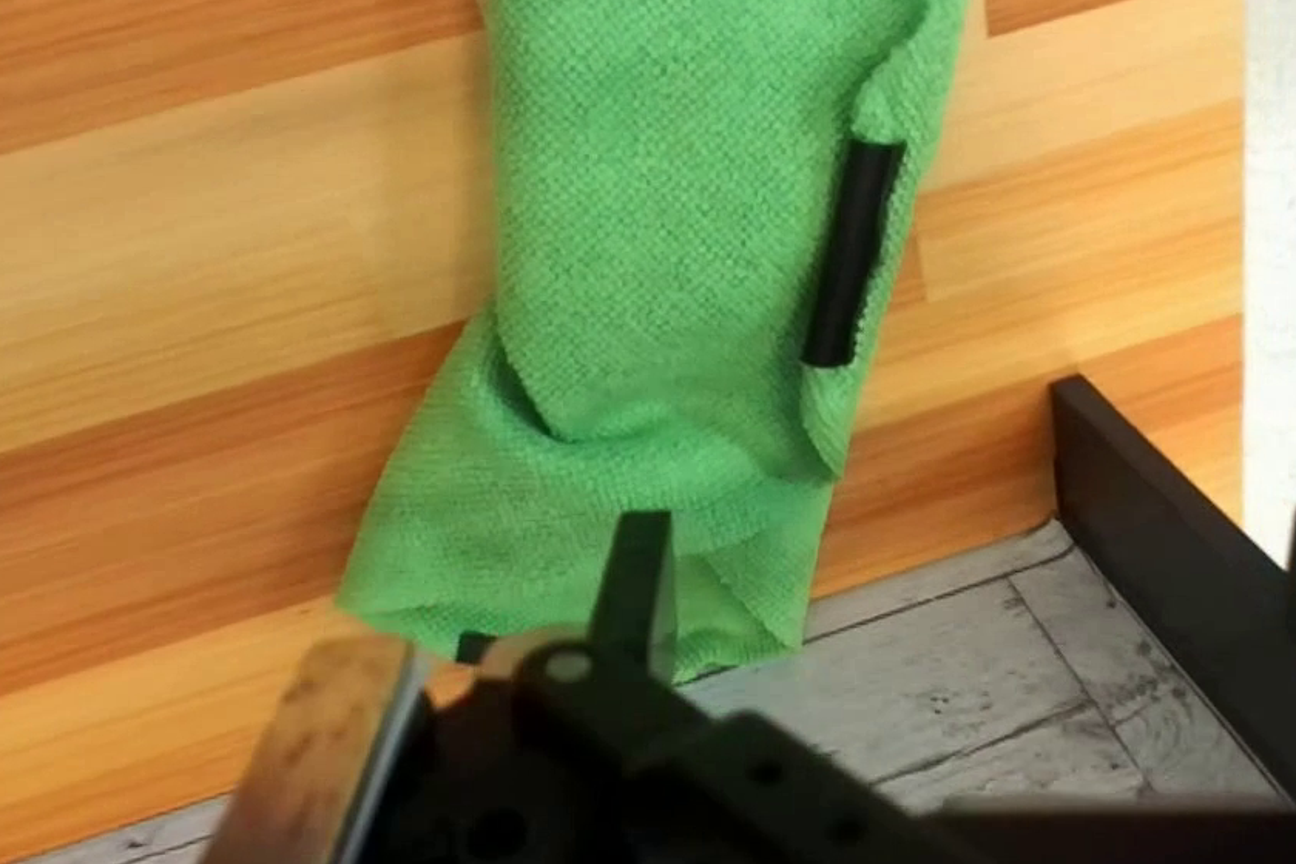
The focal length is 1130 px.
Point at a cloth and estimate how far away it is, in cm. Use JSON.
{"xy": [729, 3], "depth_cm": 21.8}
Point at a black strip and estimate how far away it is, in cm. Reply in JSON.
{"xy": [874, 162], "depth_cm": 23.0}
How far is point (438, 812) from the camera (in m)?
0.11
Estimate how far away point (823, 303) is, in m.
0.24
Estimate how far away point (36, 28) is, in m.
0.22
